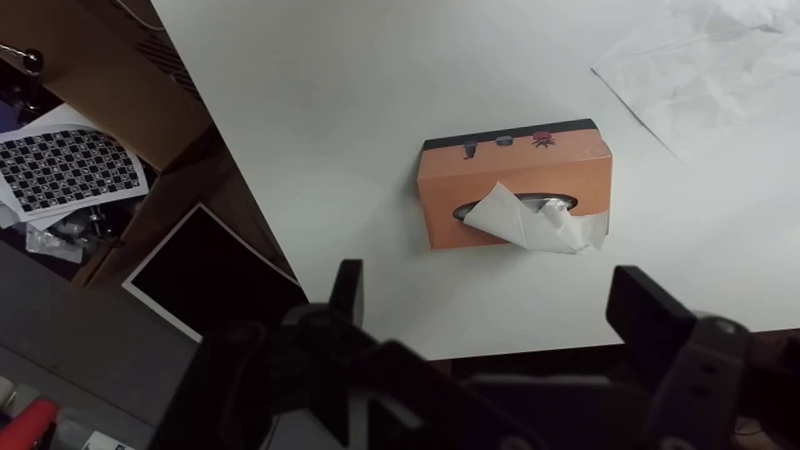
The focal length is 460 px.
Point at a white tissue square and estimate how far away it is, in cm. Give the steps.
Position in the image: (530, 227)
Opposite edges: (467, 207), (607, 234)
Span in the image = √((607 − 467)² + (234 − 207)²) = 143 px
Actual span ≈ 17.0 cm
Depth = focal length × actual span ÷ span in the image = 460 × 17.0 ÷ 143 = 54.7 cm
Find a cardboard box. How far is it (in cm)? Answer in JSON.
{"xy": [124, 82], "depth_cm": 107.5}
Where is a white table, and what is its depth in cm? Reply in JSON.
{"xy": [325, 94], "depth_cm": 66.4}
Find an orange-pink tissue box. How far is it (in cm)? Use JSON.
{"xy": [512, 165], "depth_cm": 56.5}
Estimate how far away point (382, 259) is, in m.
0.828
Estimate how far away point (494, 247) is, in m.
0.784
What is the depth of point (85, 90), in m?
0.980
